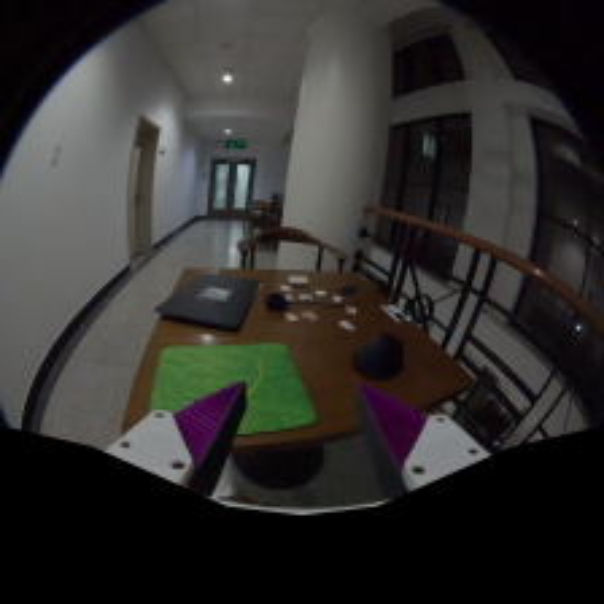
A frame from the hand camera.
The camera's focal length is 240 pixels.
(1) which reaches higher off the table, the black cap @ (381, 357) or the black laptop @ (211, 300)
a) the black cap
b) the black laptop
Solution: a
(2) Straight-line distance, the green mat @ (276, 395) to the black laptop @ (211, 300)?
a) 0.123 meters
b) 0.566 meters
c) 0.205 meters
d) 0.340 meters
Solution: d
